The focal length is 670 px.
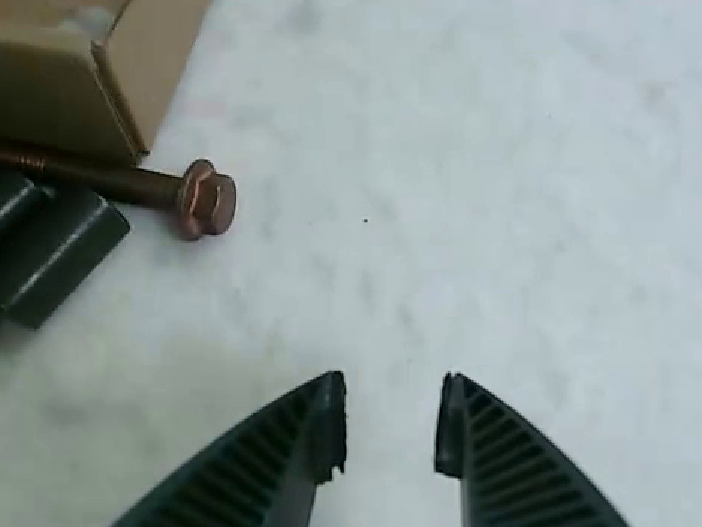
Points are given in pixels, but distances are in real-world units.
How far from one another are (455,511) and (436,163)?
96mm

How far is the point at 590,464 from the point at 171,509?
0.371ft

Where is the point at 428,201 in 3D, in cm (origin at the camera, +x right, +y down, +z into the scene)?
(2.2, -1.8, 19.1)

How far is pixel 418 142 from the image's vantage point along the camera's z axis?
0.651ft

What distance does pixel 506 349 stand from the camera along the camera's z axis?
0.574 ft

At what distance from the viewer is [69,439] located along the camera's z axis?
0.522ft

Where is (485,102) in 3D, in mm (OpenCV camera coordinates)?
(41, -49, 206)

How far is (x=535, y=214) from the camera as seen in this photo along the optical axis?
0.192 meters

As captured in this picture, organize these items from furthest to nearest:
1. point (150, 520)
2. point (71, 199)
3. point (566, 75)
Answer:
point (566, 75)
point (71, 199)
point (150, 520)

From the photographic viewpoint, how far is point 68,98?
0.158m

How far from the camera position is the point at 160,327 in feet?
0.562

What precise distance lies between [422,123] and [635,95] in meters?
0.070

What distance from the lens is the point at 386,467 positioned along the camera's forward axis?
0.161m

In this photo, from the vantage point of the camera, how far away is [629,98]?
210 mm

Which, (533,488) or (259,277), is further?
(259,277)

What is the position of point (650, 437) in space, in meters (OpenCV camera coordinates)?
(0.077, 0.045, 0.168)

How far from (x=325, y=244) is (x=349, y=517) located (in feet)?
0.231

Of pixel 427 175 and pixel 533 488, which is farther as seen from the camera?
pixel 427 175

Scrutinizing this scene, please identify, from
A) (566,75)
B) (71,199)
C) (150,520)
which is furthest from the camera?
(566,75)

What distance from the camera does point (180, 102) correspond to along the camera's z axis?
19.8cm

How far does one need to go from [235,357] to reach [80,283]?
43mm

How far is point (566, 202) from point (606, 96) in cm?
4.2

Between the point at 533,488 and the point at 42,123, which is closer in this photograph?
the point at 533,488
